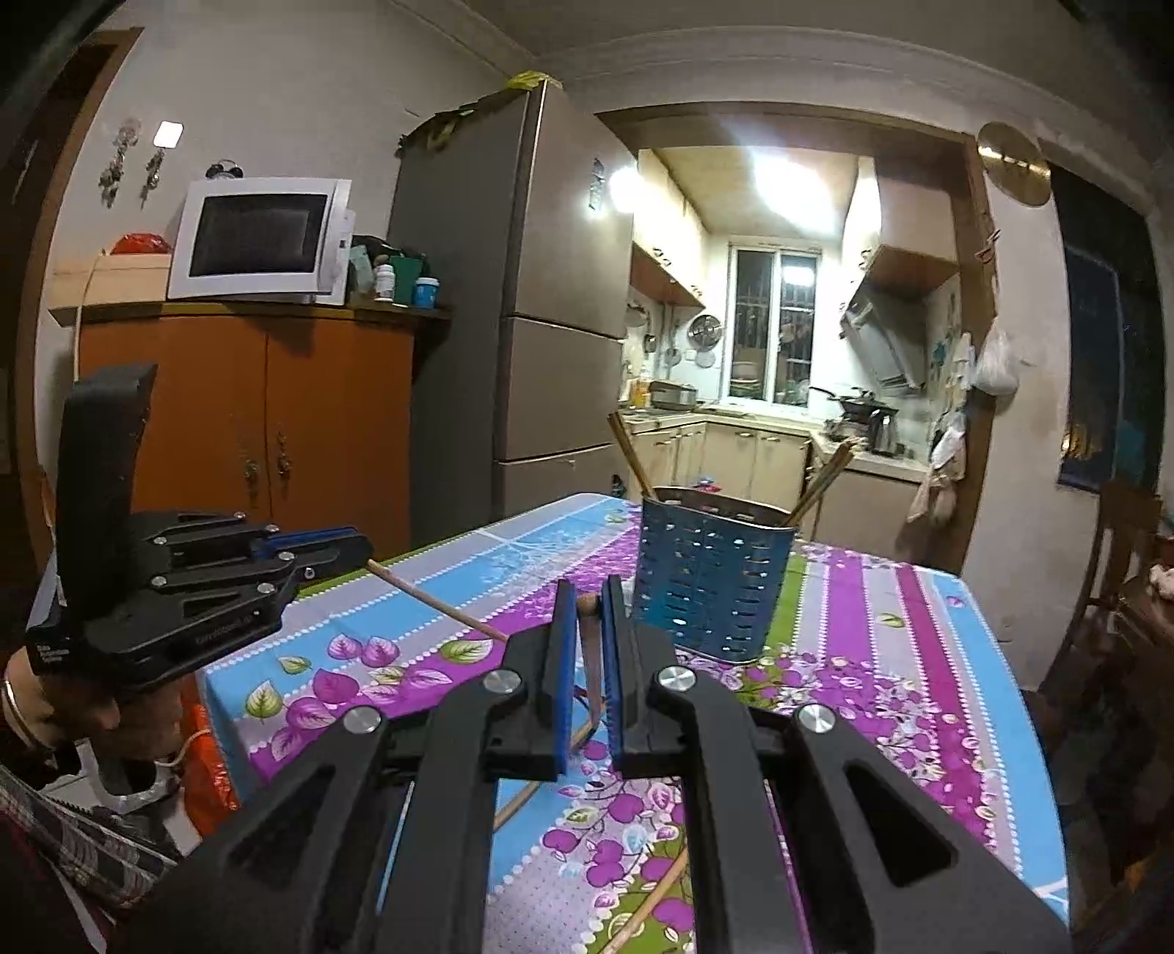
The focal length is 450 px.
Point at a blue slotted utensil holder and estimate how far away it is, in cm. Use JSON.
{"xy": [711, 564], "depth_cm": 39.0}
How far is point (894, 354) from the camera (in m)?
1.917
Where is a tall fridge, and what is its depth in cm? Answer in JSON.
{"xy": [519, 230], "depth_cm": 94.7}
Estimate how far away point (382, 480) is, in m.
1.045
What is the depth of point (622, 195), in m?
1.260
